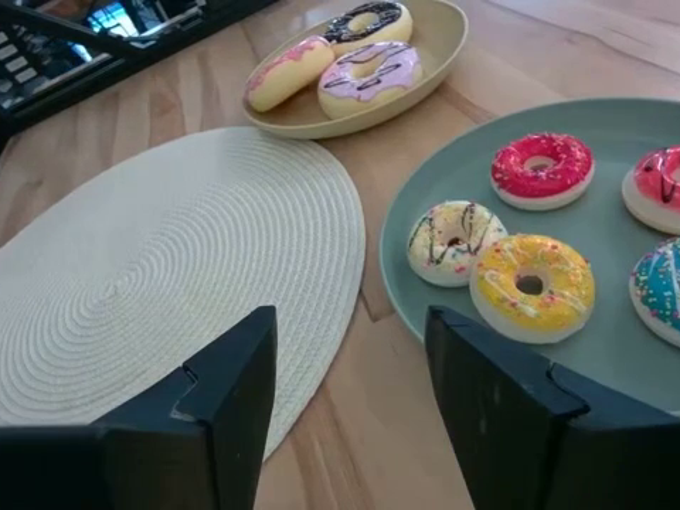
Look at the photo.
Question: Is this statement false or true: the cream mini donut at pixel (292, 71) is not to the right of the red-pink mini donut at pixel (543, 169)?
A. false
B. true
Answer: B

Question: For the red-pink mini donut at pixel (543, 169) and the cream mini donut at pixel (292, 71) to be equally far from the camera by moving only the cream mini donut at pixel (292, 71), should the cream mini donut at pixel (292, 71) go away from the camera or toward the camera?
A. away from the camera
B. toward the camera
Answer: B

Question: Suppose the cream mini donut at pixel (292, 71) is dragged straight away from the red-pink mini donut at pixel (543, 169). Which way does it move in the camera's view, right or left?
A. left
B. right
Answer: A

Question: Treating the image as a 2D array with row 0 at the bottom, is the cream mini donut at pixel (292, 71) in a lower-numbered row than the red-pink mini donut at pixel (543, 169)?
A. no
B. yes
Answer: A

